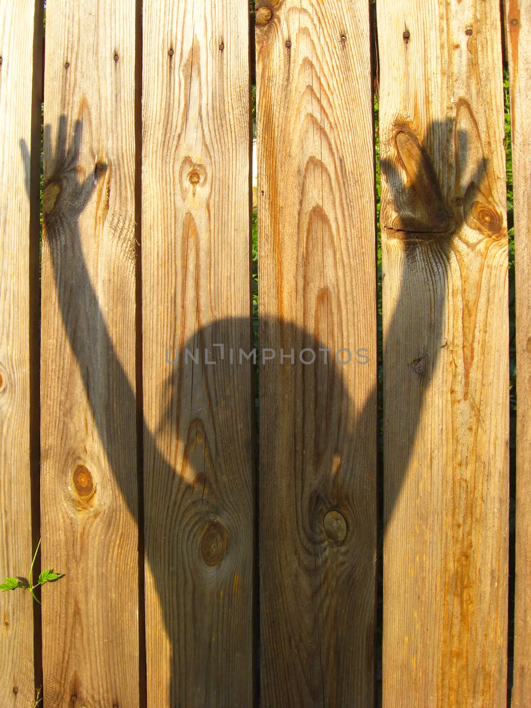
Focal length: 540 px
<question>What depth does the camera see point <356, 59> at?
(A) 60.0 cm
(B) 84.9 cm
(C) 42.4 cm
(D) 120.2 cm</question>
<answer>(A)</answer>
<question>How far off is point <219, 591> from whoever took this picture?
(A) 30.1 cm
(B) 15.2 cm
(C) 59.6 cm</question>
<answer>(C)</answer>
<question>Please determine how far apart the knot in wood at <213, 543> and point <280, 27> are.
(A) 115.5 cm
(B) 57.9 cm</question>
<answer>(B)</answer>
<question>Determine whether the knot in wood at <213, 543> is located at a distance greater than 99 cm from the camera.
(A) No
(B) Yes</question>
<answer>(A)</answer>
